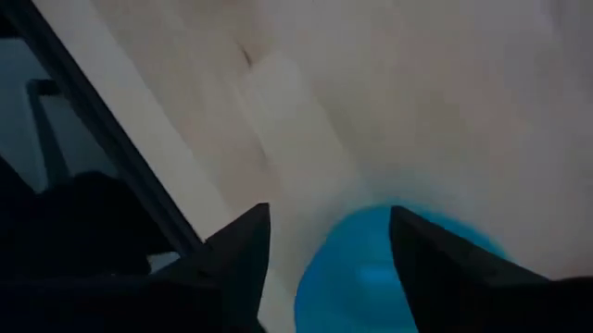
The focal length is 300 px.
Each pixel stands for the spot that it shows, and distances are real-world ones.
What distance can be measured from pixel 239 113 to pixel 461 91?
0.437 ft

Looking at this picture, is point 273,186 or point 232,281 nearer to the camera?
point 232,281

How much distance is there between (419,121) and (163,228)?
185 millimetres

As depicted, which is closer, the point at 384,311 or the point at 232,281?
the point at 232,281

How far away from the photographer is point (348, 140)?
0.19m

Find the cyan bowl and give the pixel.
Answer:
[389,268]

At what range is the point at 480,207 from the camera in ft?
0.61

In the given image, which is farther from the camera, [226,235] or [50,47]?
[50,47]

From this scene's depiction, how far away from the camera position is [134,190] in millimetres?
207

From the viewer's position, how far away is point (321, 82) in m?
0.18

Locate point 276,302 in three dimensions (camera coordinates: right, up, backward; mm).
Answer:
(-16, -99, -218)

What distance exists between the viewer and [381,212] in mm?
189

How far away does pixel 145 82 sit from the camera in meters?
0.19

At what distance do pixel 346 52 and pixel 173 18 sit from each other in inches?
4.21

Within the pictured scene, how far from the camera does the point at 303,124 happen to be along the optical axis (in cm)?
18.7

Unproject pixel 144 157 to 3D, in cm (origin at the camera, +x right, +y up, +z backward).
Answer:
(-10.5, 0.7, -20.4)

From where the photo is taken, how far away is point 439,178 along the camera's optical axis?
0.18 metres

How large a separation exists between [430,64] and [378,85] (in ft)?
0.10
